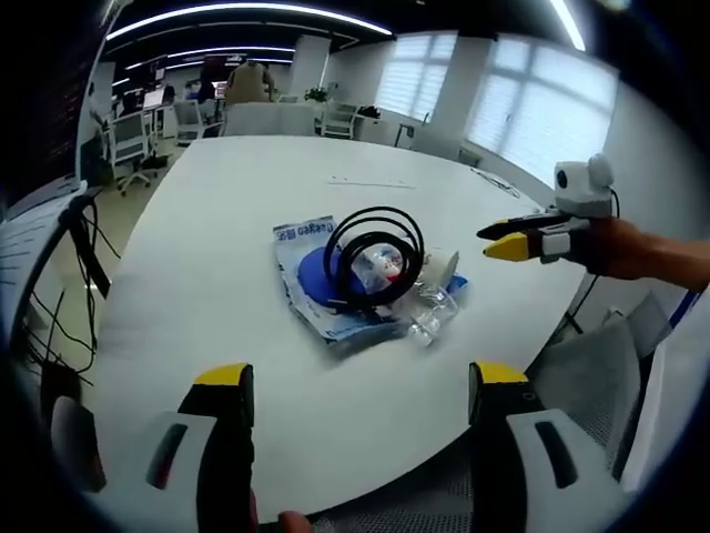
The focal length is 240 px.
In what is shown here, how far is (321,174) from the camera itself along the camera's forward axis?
60.1cm

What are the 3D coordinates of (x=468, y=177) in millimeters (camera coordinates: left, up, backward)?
(-611, 500, -1176)

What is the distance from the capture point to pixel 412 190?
682 mm

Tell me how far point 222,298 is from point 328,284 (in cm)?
13.4

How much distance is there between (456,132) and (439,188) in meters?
2.589

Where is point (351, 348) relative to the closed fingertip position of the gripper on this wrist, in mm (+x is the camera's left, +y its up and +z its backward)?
(9, -39, -115)

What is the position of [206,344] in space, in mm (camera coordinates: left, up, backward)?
(159, -82, -192)

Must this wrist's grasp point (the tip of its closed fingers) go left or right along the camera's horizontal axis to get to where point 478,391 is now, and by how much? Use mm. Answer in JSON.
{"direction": "right", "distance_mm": 53}

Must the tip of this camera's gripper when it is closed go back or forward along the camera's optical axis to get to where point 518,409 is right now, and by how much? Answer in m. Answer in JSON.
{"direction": "back", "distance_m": 0.063}

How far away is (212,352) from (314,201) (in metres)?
0.361

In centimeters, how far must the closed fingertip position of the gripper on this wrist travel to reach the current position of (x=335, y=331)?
11.2

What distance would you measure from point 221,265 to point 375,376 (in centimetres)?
24.0

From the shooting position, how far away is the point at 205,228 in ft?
1.067

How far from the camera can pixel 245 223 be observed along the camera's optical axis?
360 mm

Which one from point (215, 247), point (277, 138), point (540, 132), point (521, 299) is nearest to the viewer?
point (215, 247)

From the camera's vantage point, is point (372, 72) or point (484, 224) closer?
point (484, 224)

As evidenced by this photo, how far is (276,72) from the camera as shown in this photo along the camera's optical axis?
3.961 meters

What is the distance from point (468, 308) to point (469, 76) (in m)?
3.438

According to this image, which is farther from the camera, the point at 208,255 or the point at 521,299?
the point at 521,299

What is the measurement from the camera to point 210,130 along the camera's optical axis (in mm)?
1894

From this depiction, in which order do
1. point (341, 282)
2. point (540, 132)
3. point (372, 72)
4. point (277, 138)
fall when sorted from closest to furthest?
point (341, 282), point (277, 138), point (540, 132), point (372, 72)

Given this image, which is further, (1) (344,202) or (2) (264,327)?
(1) (344,202)

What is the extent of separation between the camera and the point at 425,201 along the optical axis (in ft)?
2.082

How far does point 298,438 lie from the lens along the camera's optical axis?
15.4 centimetres

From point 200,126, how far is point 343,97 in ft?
13.477

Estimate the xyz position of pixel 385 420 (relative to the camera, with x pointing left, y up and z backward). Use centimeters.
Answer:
(-2.2, -14.6, -18.5)

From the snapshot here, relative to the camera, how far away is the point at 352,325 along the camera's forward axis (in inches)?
9.66
